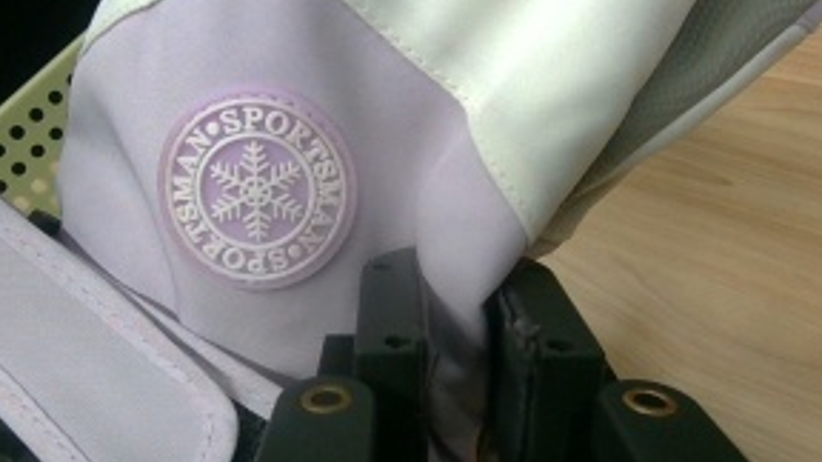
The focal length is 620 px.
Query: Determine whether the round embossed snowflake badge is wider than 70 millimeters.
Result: Nope
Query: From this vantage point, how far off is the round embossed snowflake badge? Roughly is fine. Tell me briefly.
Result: About 93 millimeters.
